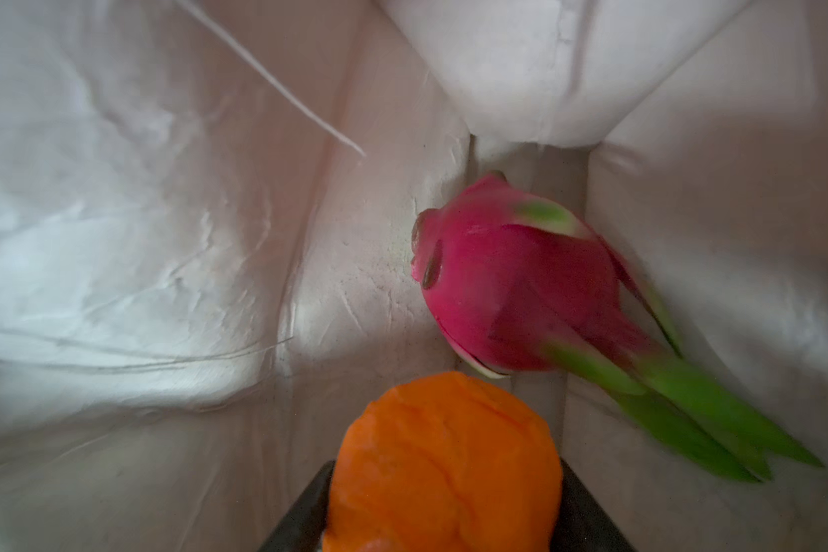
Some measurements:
Question: Rotate this image 180 degrees: would the pink dragon fruit near x=518, y=289 then appear lower than the orange fruit near x=441, y=492?
Answer: yes

Question: To crop the pink dragon fruit near x=518, y=289 out of the photo while keeping the orange fruit near x=441, y=492, which edge should you trim from: bottom or top?
Answer: top

